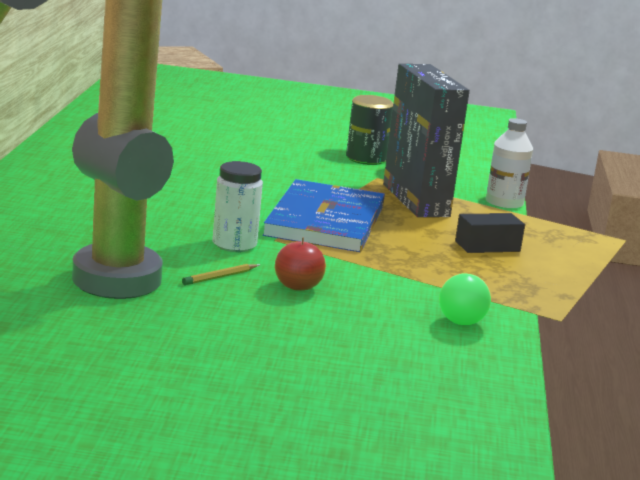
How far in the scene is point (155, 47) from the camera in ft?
4.959

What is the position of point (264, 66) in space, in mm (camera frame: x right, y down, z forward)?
(-245, -766, 5502)

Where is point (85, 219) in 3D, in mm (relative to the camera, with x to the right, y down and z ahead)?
(-344, -30, 1828)

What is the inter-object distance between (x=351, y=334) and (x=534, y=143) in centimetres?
378.9

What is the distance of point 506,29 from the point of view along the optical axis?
510.0 cm

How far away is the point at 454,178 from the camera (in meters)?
1.973

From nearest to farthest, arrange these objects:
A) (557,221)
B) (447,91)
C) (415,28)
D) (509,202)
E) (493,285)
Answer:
(493,285) → (447,91) → (509,202) → (557,221) → (415,28)

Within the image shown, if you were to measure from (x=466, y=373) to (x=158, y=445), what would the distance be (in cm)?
40.9

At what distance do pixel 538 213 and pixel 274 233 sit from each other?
2959 millimetres

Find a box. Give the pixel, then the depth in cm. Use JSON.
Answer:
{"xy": [489, 232], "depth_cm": 185.5}

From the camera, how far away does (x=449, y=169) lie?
1.964 metres

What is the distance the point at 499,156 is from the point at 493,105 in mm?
3225

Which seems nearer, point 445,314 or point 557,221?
point 445,314

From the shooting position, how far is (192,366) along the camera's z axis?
143.6 cm

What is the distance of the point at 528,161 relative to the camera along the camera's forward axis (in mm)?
2053

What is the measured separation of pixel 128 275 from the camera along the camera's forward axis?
1.575m

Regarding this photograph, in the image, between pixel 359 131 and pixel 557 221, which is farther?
pixel 557 221

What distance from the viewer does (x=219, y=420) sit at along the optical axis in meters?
1.328
